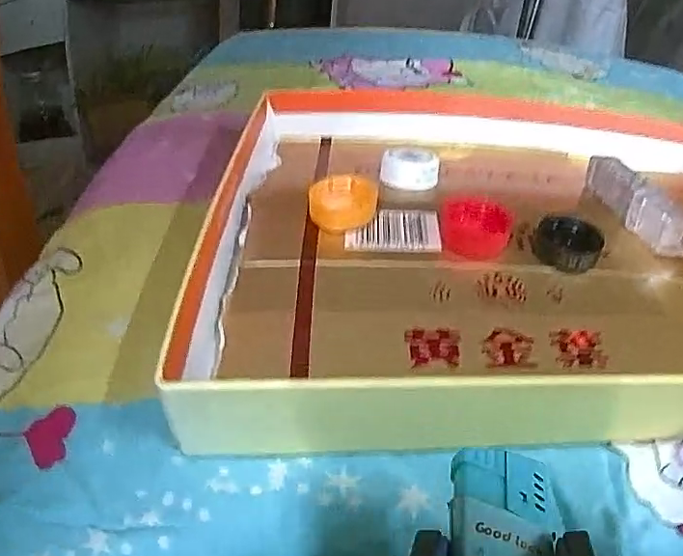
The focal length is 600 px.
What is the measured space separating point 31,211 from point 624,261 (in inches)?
11.73

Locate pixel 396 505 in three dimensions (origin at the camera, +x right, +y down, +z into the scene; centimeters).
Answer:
(1.4, 6.5, 16.1)

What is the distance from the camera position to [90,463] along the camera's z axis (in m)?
0.17

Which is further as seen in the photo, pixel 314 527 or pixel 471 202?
pixel 471 202

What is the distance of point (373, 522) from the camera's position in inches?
6.19

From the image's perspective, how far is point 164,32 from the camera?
184.9cm

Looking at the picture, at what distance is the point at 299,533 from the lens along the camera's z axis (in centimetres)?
15.5

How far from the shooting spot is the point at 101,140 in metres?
1.83

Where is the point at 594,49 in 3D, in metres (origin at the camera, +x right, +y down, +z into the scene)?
(0.585, -0.599, 1.319)

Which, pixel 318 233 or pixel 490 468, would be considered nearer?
pixel 490 468

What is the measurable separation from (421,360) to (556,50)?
0.52 meters

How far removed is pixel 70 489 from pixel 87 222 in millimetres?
159

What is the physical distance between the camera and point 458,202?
25.8 cm

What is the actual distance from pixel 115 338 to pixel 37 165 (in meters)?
2.00

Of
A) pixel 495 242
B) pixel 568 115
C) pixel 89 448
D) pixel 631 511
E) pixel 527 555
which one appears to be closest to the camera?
pixel 527 555

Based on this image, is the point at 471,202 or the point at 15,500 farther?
the point at 471,202

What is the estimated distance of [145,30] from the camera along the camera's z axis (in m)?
1.84

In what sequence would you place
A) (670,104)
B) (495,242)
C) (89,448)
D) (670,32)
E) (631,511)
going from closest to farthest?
(631,511) → (89,448) → (495,242) → (670,104) → (670,32)

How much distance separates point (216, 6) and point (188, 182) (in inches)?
64.89

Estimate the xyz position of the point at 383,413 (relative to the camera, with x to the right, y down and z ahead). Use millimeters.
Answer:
(11, 38, 164)

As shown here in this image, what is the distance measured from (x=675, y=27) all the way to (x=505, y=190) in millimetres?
1446

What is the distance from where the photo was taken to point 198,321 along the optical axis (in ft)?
0.66

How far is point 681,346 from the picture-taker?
0.21m
